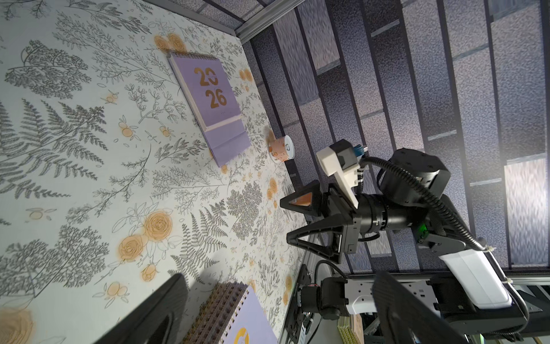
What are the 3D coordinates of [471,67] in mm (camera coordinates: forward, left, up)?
(512, -514, 257)

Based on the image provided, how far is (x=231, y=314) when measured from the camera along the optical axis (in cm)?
27.7

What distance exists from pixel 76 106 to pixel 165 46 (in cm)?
20.1

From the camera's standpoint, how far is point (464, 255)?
314 millimetres

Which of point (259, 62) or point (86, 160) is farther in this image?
point (259, 62)

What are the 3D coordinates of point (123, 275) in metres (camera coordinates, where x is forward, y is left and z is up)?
(0.229, 0.183, -0.117)

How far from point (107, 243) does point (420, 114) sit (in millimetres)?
762

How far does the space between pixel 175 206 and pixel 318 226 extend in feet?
0.729

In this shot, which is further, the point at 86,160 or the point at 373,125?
the point at 373,125

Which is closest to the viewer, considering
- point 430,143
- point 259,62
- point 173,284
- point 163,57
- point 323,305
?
point 173,284

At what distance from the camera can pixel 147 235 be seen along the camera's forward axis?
261mm

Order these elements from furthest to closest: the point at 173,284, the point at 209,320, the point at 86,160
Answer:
the point at 209,320 > the point at 86,160 > the point at 173,284

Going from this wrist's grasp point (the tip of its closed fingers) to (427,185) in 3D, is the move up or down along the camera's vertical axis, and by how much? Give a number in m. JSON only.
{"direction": "up", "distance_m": 0.033}

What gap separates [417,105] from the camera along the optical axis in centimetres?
57.9

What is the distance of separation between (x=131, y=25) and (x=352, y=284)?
43.6cm

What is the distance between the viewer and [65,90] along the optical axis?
218 mm

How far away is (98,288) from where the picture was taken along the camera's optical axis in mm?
207

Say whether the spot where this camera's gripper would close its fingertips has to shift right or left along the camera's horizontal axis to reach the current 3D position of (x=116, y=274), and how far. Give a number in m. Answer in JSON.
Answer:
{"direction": "left", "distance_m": 0.188}

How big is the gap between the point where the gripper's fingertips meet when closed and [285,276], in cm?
50.8

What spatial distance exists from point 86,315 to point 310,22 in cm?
76.5

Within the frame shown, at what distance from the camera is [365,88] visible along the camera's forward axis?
24.06 inches

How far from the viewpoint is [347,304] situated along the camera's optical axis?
475 mm

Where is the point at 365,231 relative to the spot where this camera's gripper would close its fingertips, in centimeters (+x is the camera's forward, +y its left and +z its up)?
(19.6, -13.2, -3.6)

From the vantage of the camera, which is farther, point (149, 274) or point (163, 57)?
point (163, 57)

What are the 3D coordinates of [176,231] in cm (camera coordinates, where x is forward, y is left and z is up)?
(29.8, 15.7, -8.7)

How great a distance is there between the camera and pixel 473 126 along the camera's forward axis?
55.0 centimetres

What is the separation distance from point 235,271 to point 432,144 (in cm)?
65.8
